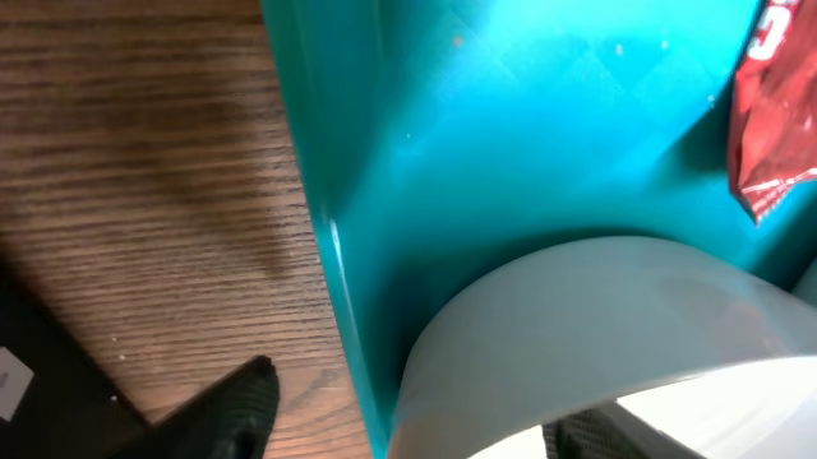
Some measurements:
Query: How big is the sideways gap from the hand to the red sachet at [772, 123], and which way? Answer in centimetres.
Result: right: 6.8
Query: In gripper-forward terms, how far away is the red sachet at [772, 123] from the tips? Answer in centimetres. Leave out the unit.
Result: 0.7
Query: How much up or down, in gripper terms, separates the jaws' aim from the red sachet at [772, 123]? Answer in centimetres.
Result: up: 5.7
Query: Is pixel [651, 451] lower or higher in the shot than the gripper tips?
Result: lower
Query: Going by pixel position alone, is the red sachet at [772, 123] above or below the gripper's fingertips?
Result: above
